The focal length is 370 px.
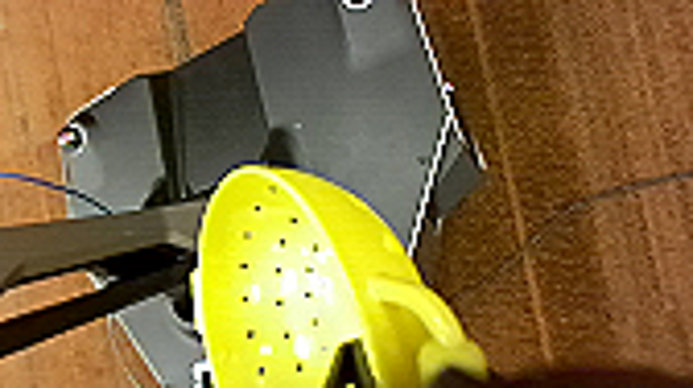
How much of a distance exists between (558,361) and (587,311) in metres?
0.103

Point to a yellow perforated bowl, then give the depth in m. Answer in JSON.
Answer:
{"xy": [303, 303], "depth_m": 0.199}

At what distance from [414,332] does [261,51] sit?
462 mm

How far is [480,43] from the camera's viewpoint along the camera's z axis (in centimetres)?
66.8

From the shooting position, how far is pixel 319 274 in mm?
197

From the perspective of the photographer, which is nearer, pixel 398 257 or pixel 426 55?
pixel 398 257

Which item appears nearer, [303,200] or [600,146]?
[303,200]

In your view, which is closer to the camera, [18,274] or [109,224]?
[18,274]

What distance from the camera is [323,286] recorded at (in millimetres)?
196

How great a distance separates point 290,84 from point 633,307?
2.118 feet

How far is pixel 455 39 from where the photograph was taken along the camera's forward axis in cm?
68.0

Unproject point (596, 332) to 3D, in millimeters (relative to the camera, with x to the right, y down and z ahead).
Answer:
(421, 233, 626)

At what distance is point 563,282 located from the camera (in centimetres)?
63.8

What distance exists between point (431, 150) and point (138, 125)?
45.4 centimetres

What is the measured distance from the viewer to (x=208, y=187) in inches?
21.43

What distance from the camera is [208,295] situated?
0.620ft

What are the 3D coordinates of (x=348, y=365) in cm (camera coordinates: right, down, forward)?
(0.1, 4.9, 10.7)

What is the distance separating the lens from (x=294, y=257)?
0.658ft
